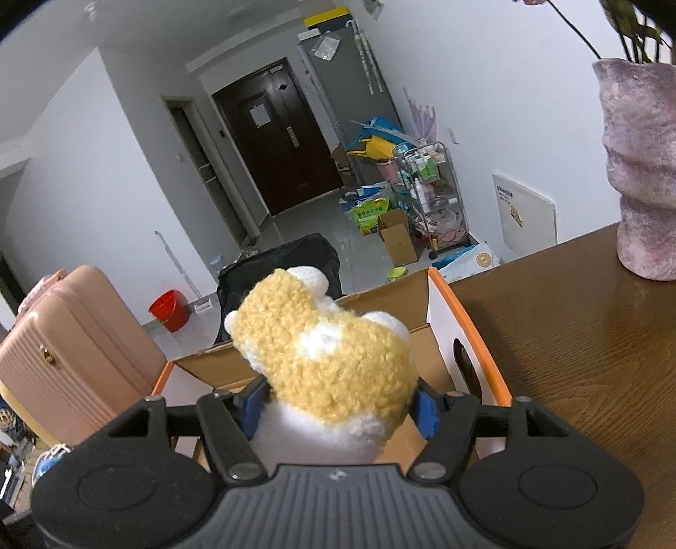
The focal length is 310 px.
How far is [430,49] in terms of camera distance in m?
1.025

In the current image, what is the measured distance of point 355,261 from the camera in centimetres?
232.4

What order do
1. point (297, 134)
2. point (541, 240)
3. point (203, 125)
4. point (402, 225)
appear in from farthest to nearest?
1. point (297, 134)
2. point (203, 125)
3. point (402, 225)
4. point (541, 240)

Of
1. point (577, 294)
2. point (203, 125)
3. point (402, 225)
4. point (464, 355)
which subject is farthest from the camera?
point (203, 125)

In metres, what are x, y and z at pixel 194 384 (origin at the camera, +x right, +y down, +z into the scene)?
(-0.184, 0.101, 0.362)

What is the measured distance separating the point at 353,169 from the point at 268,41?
2.674 m

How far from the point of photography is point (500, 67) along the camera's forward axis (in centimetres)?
65.2

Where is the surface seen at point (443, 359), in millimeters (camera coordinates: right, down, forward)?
(101, 52, 291)

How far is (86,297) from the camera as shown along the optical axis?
12.39 inches

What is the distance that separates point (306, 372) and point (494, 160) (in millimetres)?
1280

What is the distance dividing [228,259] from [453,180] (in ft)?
7.563

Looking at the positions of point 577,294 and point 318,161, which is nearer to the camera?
point 577,294

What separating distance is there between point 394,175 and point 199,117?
8.912 ft

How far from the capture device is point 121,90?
1.709 meters

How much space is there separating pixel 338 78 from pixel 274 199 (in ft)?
8.274

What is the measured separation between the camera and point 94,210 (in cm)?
214.9

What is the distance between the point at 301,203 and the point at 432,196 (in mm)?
3149

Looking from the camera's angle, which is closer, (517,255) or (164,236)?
(517,255)

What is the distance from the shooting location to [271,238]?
3.674 meters

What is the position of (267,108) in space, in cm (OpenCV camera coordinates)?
(-100.2, -274.3, 369.9)

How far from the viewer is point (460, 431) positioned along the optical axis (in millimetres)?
72

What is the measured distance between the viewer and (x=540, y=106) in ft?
1.923

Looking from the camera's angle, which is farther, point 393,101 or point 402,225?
point 393,101
